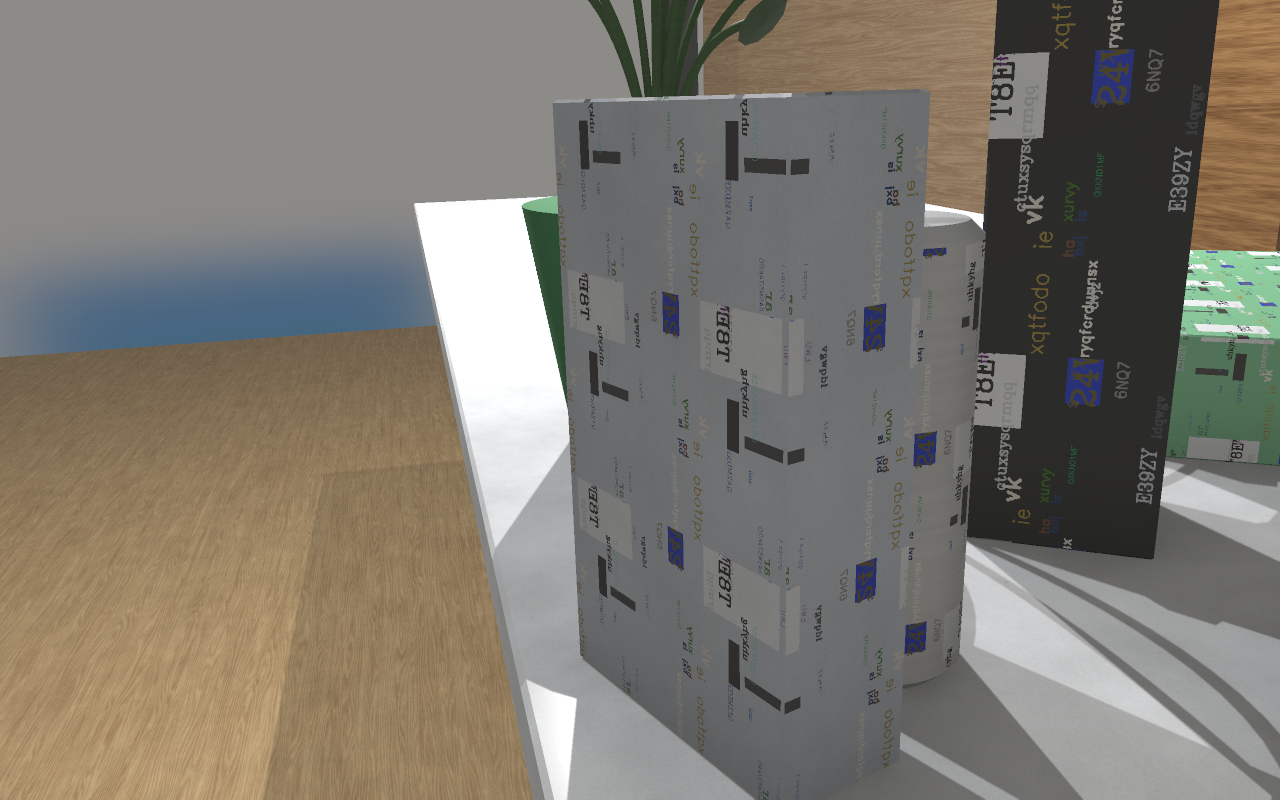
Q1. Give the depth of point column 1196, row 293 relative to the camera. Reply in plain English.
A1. The z-distance from the camera to point column 1196, row 293 is 0.559 metres.

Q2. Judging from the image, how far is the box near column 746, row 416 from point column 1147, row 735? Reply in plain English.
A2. A straight line from the box near column 746, row 416 to point column 1147, row 735 would be 0.149 metres long.

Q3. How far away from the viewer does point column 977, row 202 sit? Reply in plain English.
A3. In this image, the depth of point column 977, row 202 is roughly 3.810 metres.

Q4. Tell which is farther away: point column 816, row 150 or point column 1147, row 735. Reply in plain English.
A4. Of point column 816, row 150 and point column 1147, row 735, the camera is farther from point column 1147, row 735.

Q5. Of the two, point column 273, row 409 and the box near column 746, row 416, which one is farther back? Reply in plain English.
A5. Between point column 273, row 409 and the box near column 746, row 416, the object deeper in the scene is point column 273, row 409.

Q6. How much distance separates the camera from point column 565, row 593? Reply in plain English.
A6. From where the picture was taken, point column 565, row 593 is about 0.370 metres away.

